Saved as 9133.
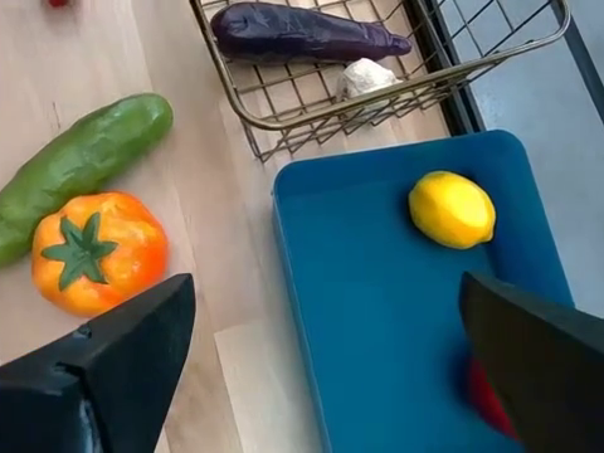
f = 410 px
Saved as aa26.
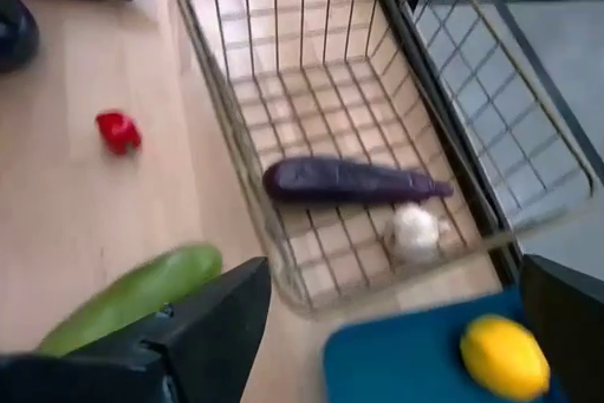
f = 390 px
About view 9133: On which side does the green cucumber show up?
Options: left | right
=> left
